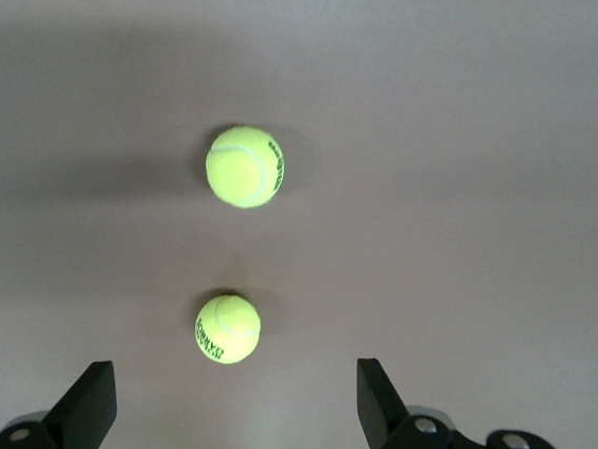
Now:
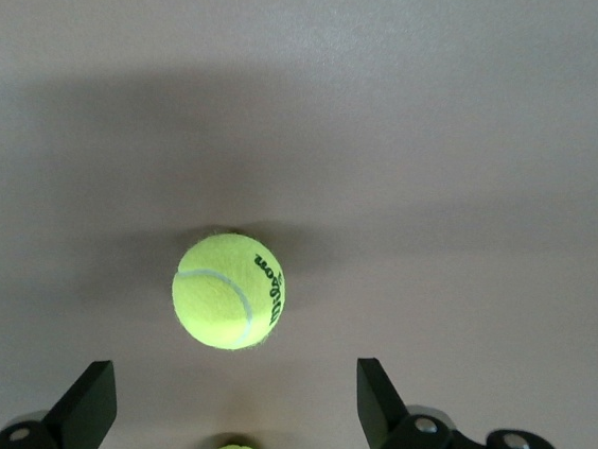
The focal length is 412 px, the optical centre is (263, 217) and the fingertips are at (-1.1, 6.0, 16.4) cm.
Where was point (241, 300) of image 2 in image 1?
[258, 168]
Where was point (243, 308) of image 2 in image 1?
[259, 173]
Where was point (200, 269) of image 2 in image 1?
[231, 145]
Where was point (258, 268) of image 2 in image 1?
[270, 149]
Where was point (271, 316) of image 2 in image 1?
[275, 184]
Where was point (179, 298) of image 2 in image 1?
[213, 165]
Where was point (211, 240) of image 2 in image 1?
[238, 128]
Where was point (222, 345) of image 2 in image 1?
[236, 202]
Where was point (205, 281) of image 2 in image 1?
[234, 153]
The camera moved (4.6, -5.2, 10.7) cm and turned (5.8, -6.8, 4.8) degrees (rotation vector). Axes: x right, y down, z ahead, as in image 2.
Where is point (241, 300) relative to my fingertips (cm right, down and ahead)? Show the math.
Same point in image 1: (258, 168)
Lens distortion: small
Corrected for the turn = (258, 168) rotated by (-5.8, 6.8, -4.8) degrees = (305, 208)
Parallax in y = 208 − 300 = -92 px
Pixels from centre = 208 − 217 = -9 px
Depth = (focal length × move down − pixels from centre × move ahead) ÷ parallax = (412 × (-5.2) − (-9) × 10.7) ÷ (-92) = (-2142.4 − (-96.3)) ÷ (-92) = -2046.1 ÷ (-92) = 22.2 cm
Right of the camera = (x − centre x) × depth ÷ focal length = (241 − 263) × 22.2 ÷ 412 = -1.2 cm
Down from the camera = (y − centre y) × depth ÷ focal length = (300 − 217) × 22.2 ÷ 412 = 4.5 cm
From the fingertips = (right, down, depth) − fingertips = (-1.2, 4.5, 22.2) − (-1.1, 6.0, 16.4) = (-0.1, -1.5, 5.8) cm
If I closed now, would that point be between the fingertips? no
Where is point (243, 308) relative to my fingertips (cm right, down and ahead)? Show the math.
Same point in image 1: (259, 173)
Lens distortion: small
Corrected for the turn = (259, 173) rotated by (-5.8, 6.8, -4.8) degrees = (306, 213)
Parallax in y = 213 − 308 = -95 px
Pixels from centre = 213 − 217 = -4 px
Depth = (focal length × move down − pixels from centre × move ahead) ÷ parallax = (412 × (-5.2) − (-4) × 10.7) ÷ (-95) = (-2142.4 − (-42.8)) ÷ (-95) = -2099.6 ÷ (-95) = 22.1 cm
Right of the camera = (x − centre x) × depth ÷ focal length = (243 − 263) × 22.1 ÷ 412 = -1.1 cm
Down from the camera = (y − centre y) × depth ÷ focal length = (308 − 217) × 22.1 ÷ 412 = 4.9 cm
From the fingertips = (right, down, depth) − fingertips = (-1.1, 4.9, 22.1) − (-1.1, 6.0, 16.4) = (0.0, -1.1, 5.7) cm
If I closed now, would that point be between the fingertips? no
